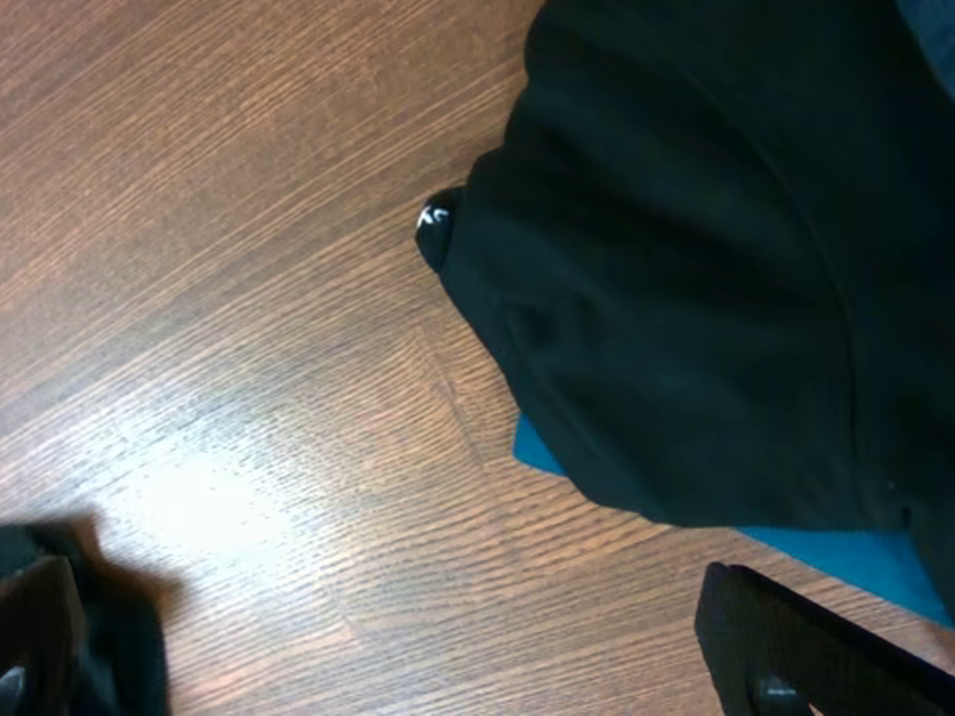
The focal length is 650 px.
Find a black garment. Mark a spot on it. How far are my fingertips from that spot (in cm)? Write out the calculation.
Where the fingertips would meet: pixel (401, 592), depth ≈ 9.5 cm
Black garment: pixel (738, 258), depth ≈ 18.8 cm
Ahead = object depth - fingertip depth = 18.8 - 9.5 = 9.3 cm
Right of the fingertips ≈ 9.8 cm
Down from the fingertips ≈ -6.3 cm
Total distance = √(ahead² + right² + down²) = √(9.3² + 9.8² + (-6.3)²) = 14.9 cm
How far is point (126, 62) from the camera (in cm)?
28.4
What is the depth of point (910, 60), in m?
0.177
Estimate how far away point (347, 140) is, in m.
0.251
